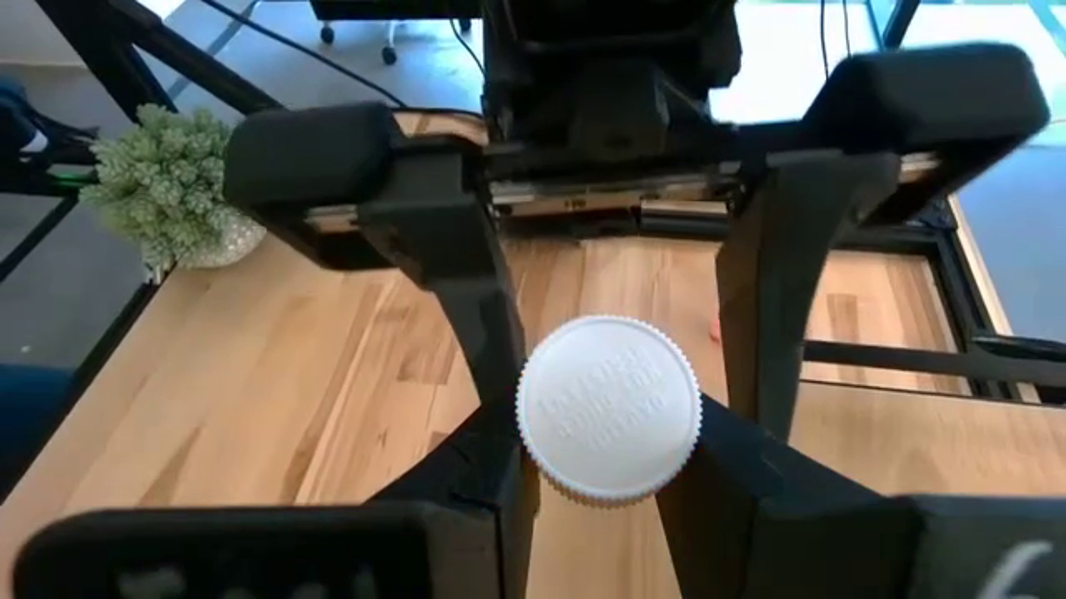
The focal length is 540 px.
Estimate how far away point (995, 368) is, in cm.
39.7
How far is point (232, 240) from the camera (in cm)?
48.3
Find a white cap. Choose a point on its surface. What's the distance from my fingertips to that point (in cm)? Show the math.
Where the fingertips would meet: pixel (596, 392), depth ≈ 10.9 cm
White cap: pixel (608, 390), depth ≈ 7.9 cm
Forward = object depth - fingertip depth = 7.9 - 10.9 = -3.0 cm
Right of the fingertips ≈ -0.1 cm
Down from the fingertips ≈ -0.5 cm
Distance = √(forward² + right² + down²) = √((-3.0)² + (-0.1)² + (-0.5)²) = 3.0 cm
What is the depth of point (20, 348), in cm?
146.0
